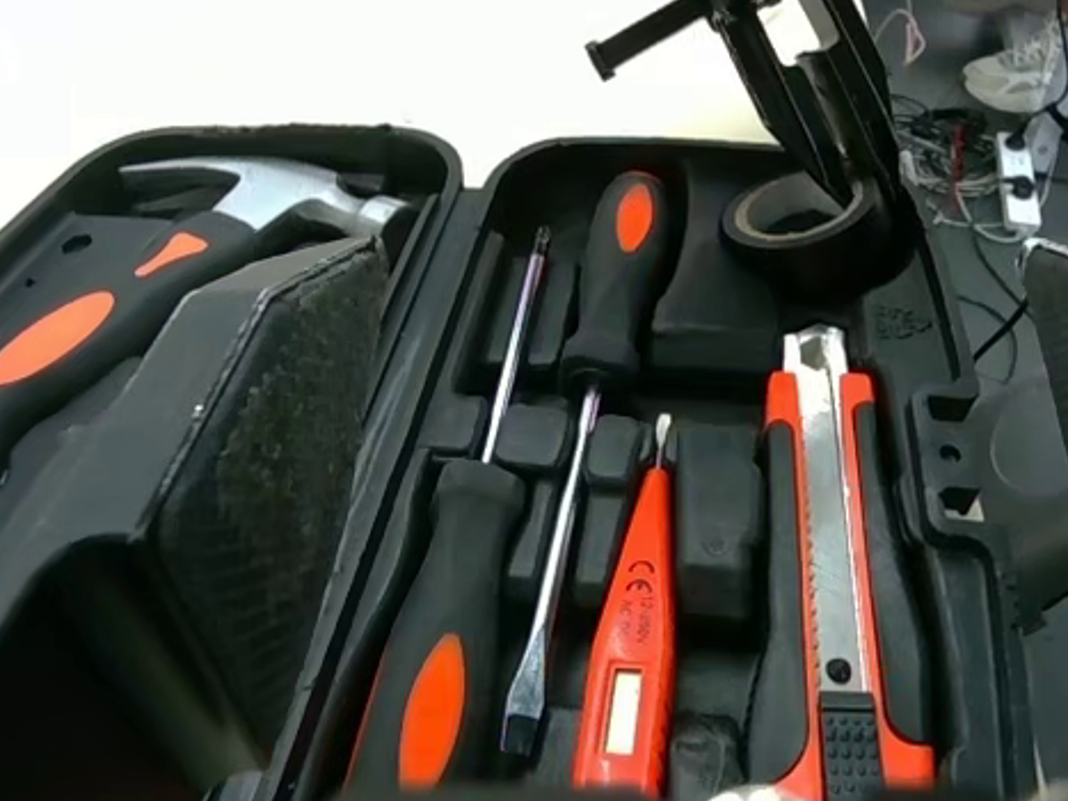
### Wider than 3 centimeters? I mean the black tape roll seen at x=826, y=250. Write 1 for yes and 0 for no.
1

### Could you figure out which of the black tape roll seen at x=826, y=250 and the orange-and-black utility knife seen at x=826, y=742 is farther away?
the black tape roll

